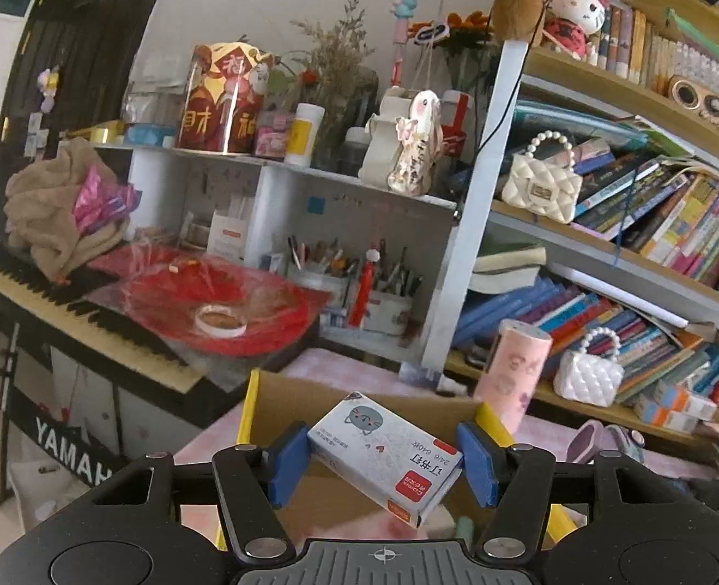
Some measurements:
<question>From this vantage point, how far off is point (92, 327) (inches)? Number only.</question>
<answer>21.9</answer>
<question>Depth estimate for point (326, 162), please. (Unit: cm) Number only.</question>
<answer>78.9</answer>
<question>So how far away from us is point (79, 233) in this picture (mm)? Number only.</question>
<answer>757</answer>
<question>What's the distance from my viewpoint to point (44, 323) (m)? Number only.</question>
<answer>0.539</answer>
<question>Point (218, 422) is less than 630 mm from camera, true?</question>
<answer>Yes</answer>
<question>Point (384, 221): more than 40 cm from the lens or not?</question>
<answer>Yes</answer>
